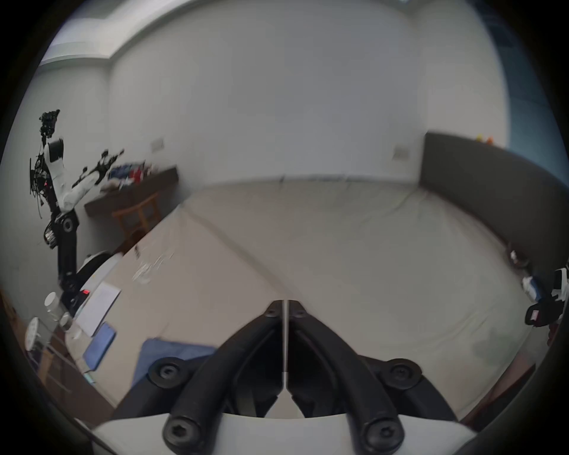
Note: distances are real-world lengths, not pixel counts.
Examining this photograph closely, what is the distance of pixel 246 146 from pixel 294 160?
0.392m

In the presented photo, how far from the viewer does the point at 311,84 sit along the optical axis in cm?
92.5

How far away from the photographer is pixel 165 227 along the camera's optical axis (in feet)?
2.484

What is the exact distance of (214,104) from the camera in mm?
1013

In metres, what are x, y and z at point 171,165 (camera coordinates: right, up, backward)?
(-1.050, 0.587, -1.267)

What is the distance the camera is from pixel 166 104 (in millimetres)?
964

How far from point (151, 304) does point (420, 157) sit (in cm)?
195.5

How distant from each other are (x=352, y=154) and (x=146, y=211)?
1781mm

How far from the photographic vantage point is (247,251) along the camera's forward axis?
55.8cm

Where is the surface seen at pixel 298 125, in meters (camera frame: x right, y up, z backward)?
(0.104, 0.766, -1.100)

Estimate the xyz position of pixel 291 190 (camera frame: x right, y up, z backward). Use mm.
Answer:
(45, 250, -1089)

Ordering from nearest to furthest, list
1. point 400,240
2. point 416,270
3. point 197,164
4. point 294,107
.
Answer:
point 416,270 → point 400,240 → point 294,107 → point 197,164

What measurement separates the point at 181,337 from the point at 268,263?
0.322 m

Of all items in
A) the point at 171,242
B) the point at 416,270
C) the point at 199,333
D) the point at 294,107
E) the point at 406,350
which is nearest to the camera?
the point at 406,350

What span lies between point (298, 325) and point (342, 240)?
1.797ft

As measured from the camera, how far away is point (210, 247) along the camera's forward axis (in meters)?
0.587

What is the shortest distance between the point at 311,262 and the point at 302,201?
476mm

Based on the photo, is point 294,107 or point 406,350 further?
point 294,107

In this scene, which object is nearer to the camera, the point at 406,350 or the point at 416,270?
the point at 406,350

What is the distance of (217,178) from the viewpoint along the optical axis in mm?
1338

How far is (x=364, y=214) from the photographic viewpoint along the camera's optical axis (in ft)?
2.462

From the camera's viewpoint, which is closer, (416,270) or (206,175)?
(416,270)

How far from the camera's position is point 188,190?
1394 millimetres
